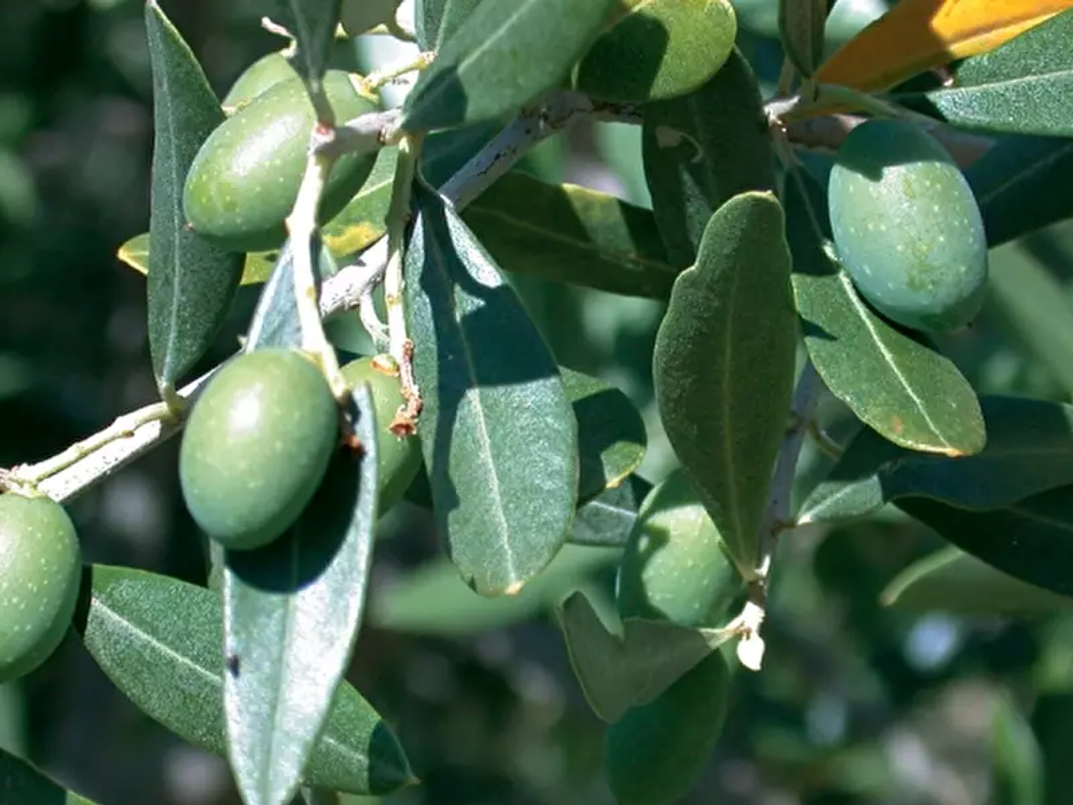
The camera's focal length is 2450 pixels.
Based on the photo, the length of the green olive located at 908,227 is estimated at 2.5 cm.
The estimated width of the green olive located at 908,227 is 1.6 cm.
